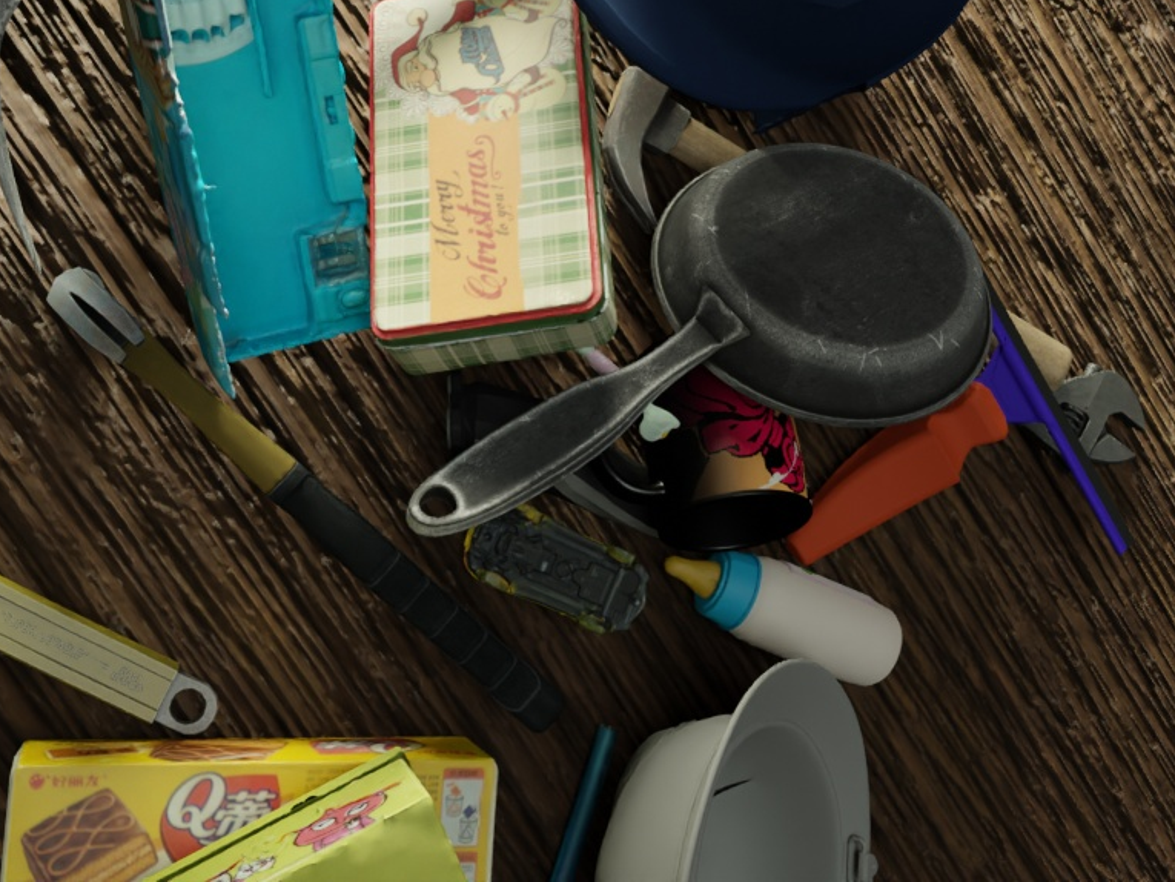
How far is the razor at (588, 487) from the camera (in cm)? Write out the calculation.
Opposite edges: (448, 405), (662, 498)
Actual span across the view ~ 12.7 cm
Span in the image = sqrt((662 - 448)**2 + (498 - 405)**2) = 233 px
Focal length ~ 1410 px
Distance = focal length * actual span / span in the image = 1410 * 12.7 / 233 = 76.9 cm
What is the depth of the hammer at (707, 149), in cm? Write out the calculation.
Opposite edges: (609, 101), (1052, 388)
Actual span across the view ~ 31.5 cm
Span in the image = sqrt((1052 - 609)**2 + (388 - 101)**2) = 528 px
Distance = focal length * actual span / span in the image = 1410 * 31.5 / 528 = 84.1 cm
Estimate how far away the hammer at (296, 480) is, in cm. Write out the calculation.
Opposite edges: (55, 278), (552, 724)
Actual span across the view ~ 33.1 cm
Span in the image = sqrt((552 - 55)**2 + (724 - 278)**2) = 668 px
Distance = focal length * actual span / span in the image = 1410 * 33.1 / 668 = 69.9 cm
